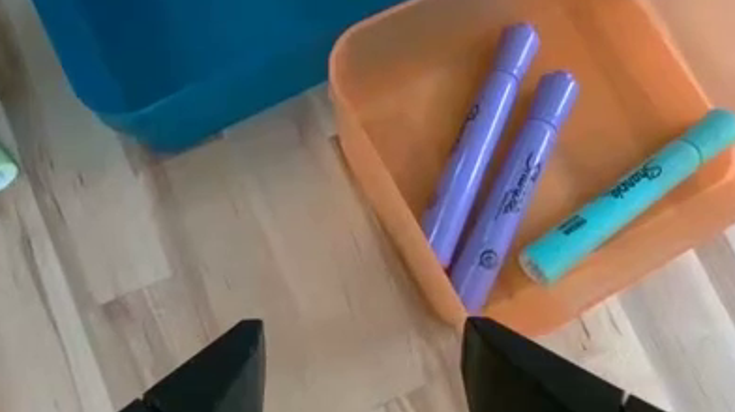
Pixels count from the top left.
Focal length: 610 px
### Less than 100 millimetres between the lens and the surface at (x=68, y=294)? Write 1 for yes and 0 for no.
0

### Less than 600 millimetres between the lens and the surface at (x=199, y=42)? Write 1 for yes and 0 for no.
1

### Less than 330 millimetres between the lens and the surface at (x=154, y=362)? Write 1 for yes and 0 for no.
1

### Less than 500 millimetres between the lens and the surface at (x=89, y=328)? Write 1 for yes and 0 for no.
1

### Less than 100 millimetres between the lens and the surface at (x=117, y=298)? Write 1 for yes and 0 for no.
0

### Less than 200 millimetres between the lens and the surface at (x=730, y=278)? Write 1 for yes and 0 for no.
0

